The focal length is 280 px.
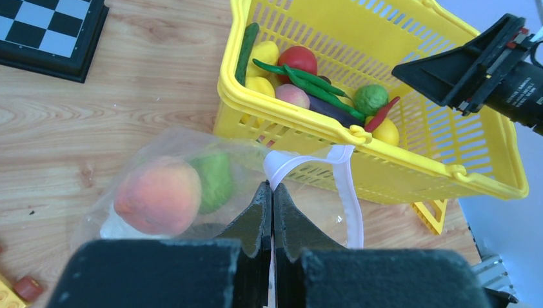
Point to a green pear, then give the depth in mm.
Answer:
(215, 179), 331 mm

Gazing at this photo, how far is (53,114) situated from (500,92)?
1.848 ft

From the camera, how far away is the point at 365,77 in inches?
23.87

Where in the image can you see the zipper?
(347, 192)

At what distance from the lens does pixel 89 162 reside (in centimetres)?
38.9

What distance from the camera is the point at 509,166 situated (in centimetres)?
39.4

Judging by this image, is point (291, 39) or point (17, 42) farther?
point (291, 39)

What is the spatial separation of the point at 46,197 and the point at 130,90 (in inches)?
7.57

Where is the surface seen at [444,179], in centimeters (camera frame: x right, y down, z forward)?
(21.8, 3.2, 34.6)

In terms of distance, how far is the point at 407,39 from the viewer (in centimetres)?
51.8

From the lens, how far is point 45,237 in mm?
341

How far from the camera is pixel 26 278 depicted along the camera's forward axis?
0.312 m

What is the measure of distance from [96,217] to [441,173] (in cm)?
43.6

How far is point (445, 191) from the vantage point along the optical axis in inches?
15.84

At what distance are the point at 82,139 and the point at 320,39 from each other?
0.435 m

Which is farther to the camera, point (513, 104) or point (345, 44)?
point (345, 44)

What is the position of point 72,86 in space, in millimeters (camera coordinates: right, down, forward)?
(-296, -101, 415)

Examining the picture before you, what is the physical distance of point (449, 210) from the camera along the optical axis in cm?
66.5

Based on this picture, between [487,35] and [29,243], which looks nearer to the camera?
[487,35]
